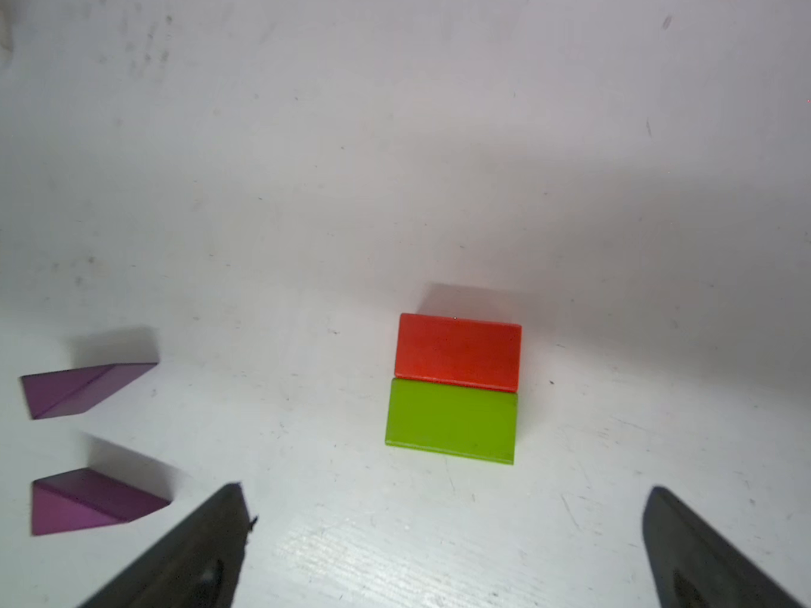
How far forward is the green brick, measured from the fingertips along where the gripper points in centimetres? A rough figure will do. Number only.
8
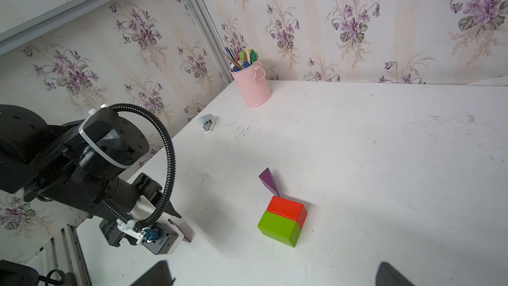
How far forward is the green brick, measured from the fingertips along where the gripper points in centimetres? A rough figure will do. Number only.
18
